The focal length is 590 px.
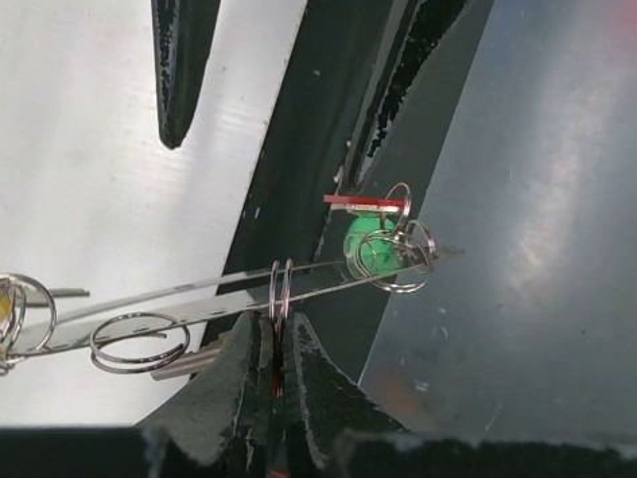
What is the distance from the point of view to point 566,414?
1.622 feet

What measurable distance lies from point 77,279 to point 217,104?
15.8 centimetres

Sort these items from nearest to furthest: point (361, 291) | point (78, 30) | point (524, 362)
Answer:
point (78, 30), point (361, 291), point (524, 362)

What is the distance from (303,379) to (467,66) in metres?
0.39

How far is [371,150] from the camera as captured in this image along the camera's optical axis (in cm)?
14.5

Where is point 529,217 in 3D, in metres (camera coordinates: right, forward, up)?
(0.163, 0.462, 0.017)

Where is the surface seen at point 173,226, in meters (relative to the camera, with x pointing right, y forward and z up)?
(-0.104, 0.411, 0.009)

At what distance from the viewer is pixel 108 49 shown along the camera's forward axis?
1.268 feet

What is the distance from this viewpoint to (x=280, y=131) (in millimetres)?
416

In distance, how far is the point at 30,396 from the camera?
1.344ft

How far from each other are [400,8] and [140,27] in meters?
0.31

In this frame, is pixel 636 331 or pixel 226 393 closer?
pixel 226 393

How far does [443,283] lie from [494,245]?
4.9 centimetres

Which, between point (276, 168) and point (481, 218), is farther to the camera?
point (481, 218)

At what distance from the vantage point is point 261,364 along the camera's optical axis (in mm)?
105

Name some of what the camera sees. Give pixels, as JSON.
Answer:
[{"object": "red tag", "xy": [364, 203]}, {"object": "green tag", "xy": [371, 249]}]

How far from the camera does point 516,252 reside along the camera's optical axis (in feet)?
1.52

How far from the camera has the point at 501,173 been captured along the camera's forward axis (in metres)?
0.45
